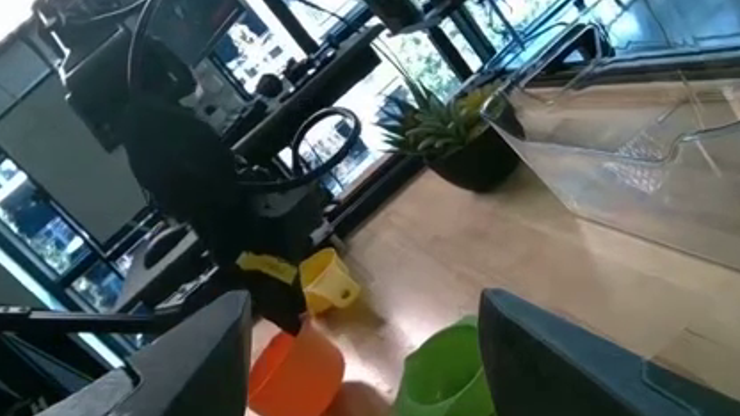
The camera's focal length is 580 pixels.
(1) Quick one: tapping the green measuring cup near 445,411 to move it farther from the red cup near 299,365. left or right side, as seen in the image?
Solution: left
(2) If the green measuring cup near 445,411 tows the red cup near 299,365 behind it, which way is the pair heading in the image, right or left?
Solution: right
